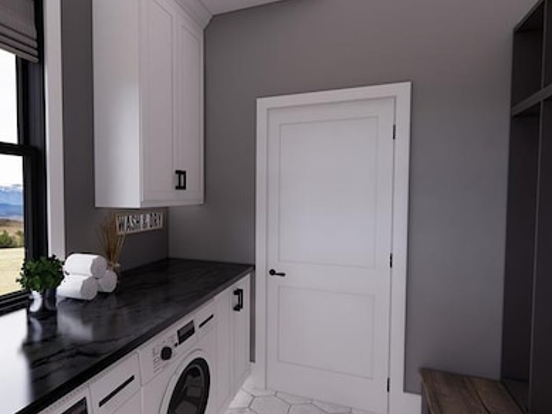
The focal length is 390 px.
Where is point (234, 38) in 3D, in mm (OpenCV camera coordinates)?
(-306, -1189, 2746)

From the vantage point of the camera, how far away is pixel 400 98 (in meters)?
2.49

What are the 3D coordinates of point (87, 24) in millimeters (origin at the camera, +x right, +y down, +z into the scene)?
(-1033, -999, 1985)

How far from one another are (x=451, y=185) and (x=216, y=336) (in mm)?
1604

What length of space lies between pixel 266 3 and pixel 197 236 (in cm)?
169

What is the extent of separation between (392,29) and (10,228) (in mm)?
2407

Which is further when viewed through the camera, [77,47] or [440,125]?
[440,125]

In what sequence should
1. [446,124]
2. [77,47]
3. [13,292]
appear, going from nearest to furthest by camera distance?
[13,292] → [77,47] → [446,124]

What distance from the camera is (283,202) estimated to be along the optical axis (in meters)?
2.71

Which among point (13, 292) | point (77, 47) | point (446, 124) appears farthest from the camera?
point (446, 124)

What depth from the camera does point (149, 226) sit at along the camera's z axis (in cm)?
263

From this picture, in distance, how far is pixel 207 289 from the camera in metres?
1.99

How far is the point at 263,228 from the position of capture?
2.74m

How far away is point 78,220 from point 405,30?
2195 millimetres

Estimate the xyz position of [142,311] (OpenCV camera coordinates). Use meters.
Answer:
(-0.57, 0.45, 1.58)

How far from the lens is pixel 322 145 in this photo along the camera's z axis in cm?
264

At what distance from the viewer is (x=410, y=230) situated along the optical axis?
2520 mm

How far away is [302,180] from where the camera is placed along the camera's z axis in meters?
2.68

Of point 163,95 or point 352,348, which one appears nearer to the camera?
point 163,95

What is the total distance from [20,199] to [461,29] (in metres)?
2.55

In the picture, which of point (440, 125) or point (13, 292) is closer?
point (13, 292)

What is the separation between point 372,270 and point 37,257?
1.96m

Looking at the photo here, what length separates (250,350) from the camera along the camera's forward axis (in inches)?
110
